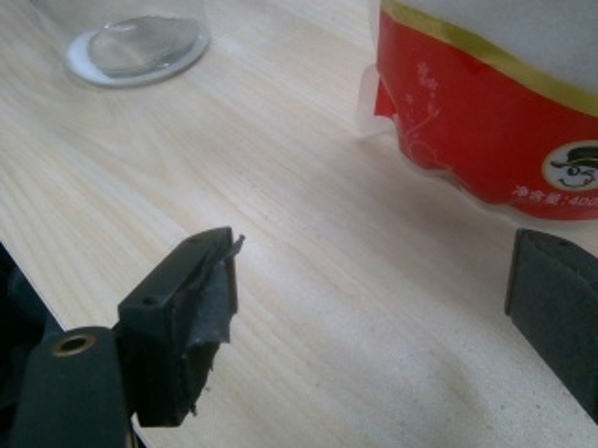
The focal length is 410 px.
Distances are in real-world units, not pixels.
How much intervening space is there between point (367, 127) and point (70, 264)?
0.441ft

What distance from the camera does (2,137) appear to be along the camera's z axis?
20.7cm

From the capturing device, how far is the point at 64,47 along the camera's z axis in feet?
0.817

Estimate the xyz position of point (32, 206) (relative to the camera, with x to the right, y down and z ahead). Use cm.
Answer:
(-11.1, -0.7, 17.9)

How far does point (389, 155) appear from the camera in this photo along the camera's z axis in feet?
0.573

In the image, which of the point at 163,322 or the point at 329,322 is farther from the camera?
the point at 329,322

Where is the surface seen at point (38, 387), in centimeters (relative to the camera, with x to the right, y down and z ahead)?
(-3.4, 2.2, 5.7)

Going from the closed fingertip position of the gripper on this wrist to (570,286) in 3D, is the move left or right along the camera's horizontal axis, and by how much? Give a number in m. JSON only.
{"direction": "right", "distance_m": 0.032}

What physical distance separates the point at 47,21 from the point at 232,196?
0.653 ft

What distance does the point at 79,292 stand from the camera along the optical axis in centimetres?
15.3

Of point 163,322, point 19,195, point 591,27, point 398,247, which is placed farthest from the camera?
point 19,195

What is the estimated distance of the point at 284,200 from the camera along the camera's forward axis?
167 mm

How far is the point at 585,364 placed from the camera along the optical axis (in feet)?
0.222

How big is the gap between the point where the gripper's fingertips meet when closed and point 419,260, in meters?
0.043

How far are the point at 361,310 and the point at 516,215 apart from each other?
0.229ft

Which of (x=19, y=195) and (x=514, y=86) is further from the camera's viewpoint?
(x=19, y=195)

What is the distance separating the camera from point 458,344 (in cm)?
12.6

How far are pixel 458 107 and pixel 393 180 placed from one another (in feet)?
0.168

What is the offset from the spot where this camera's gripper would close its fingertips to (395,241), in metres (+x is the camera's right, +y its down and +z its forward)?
(0.018, 0.000, 0.039)

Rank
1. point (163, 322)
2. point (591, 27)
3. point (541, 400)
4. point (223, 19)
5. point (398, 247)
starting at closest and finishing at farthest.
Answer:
point (163, 322)
point (591, 27)
point (541, 400)
point (398, 247)
point (223, 19)

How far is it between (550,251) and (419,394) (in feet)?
0.208

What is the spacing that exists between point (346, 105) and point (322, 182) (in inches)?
1.94

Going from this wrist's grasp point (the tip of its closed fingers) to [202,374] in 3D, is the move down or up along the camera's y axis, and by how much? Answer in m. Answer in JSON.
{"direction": "down", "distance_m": 0.021}

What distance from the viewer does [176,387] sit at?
0.066 metres

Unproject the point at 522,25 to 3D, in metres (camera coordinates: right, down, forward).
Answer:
(0.054, -0.049, 0.094)

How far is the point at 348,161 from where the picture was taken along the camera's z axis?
175 millimetres

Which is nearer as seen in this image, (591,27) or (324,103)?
(591,27)
